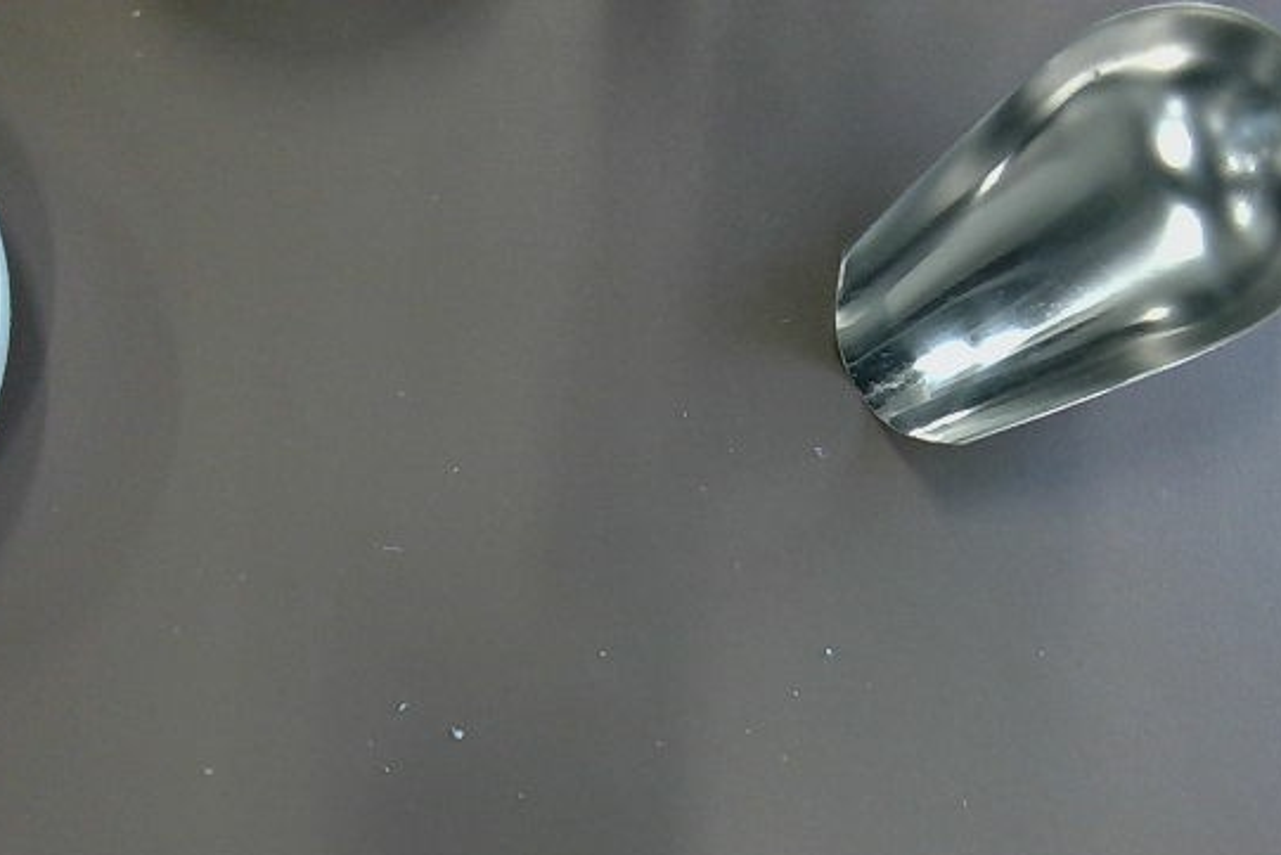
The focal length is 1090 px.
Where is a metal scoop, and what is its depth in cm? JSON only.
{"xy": [1140, 207], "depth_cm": 31.9}
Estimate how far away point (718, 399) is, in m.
0.351
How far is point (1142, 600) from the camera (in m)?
0.342
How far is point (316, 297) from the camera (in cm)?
35.8
